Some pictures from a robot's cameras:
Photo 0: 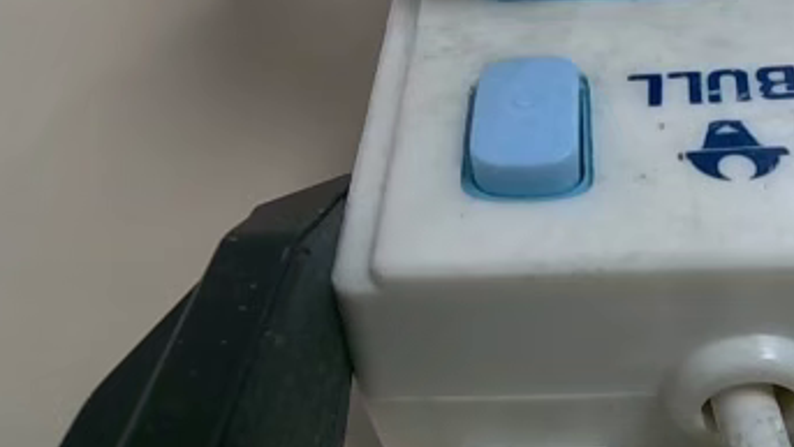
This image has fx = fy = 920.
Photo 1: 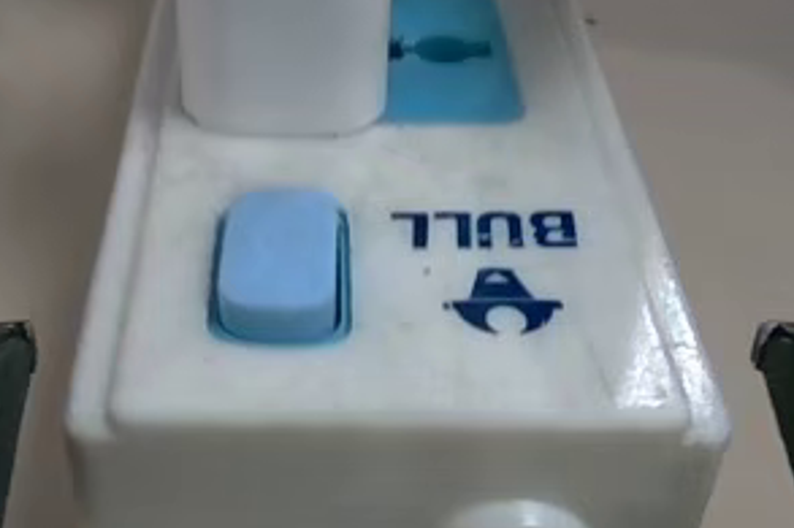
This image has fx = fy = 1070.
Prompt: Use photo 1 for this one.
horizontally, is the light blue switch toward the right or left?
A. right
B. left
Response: B.

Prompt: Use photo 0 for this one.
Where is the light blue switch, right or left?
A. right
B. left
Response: A.

